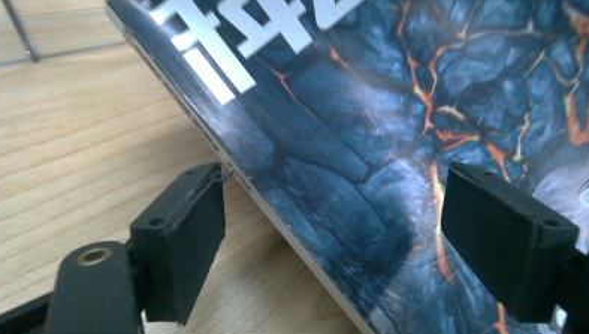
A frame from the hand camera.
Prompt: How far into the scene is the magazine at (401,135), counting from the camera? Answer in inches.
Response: About 4.0 inches.

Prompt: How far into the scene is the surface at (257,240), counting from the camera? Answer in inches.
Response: About 5.5 inches.

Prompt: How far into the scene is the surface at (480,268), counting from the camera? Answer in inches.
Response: About 2.9 inches.

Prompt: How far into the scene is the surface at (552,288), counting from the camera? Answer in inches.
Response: About 2.4 inches.

